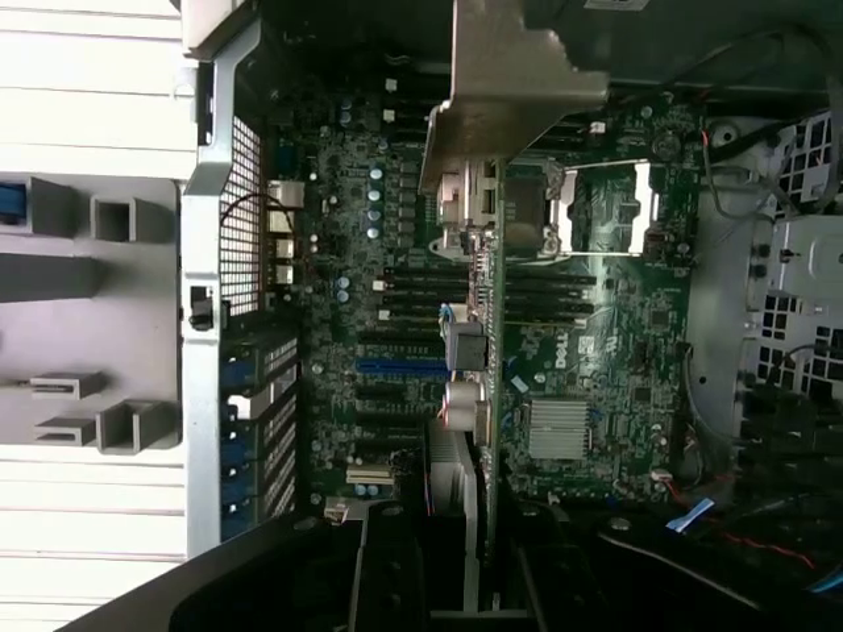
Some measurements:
Could you tell me whether the finned silver heatsink near column 557, row 420 would fit into a gap 4 in wide?
=> yep
Range to the finned silver heatsink near column 557, row 420 in inches? Number only.
=> 15
